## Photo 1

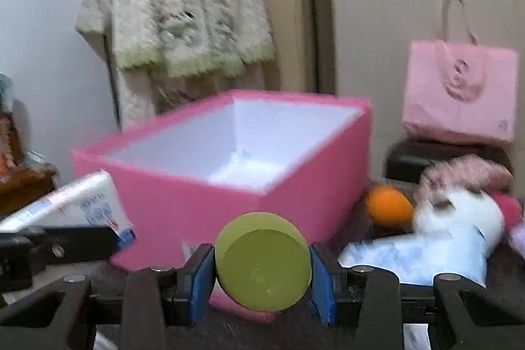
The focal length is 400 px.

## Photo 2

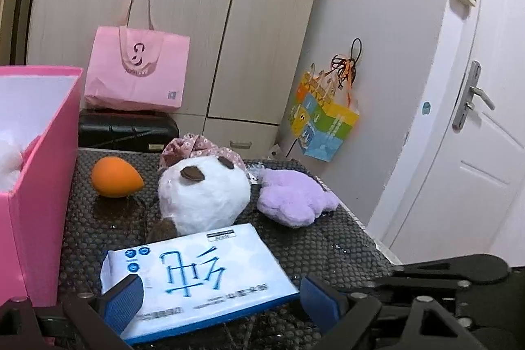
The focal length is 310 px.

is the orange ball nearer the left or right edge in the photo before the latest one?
right
